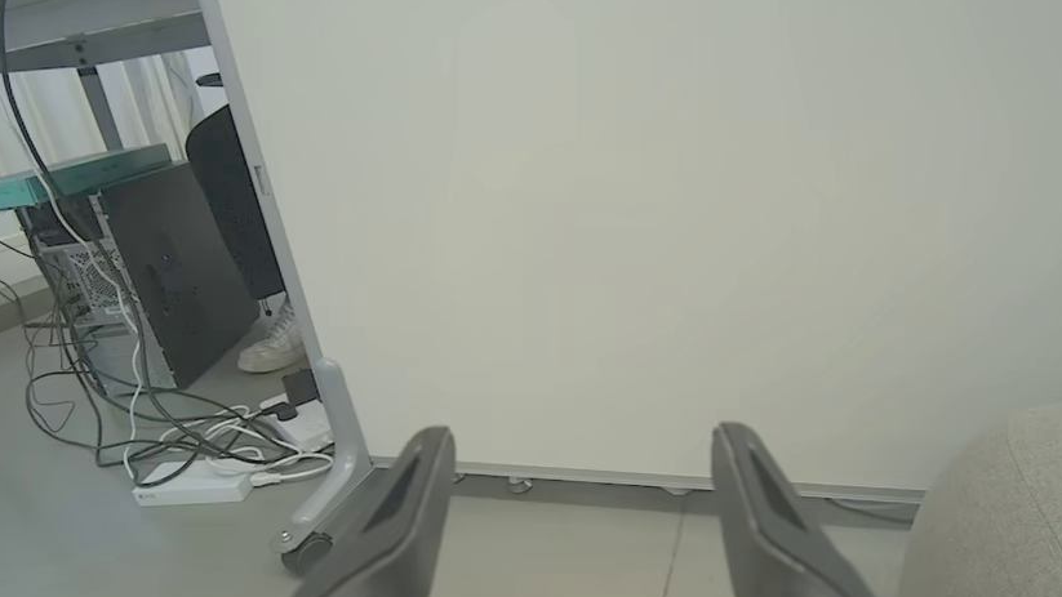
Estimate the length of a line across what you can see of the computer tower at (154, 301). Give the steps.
Real size: about 45.6 cm
Edges: (106, 187), (190, 384)
Size in the image = sqrt((190 - 106)^2 + (384 - 187)^2) = 214 px
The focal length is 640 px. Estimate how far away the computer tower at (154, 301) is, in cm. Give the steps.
Depth = focal length * real size / size in the image = 640 * 45.6 / 214 = 136.4 cm
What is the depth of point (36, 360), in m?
1.68
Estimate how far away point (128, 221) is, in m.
1.29
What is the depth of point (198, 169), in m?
1.29
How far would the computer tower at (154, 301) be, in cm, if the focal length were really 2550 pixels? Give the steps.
Depth = focal length * real size / size in the image = 2550 * 45.6 / 214 = 543.4 cm
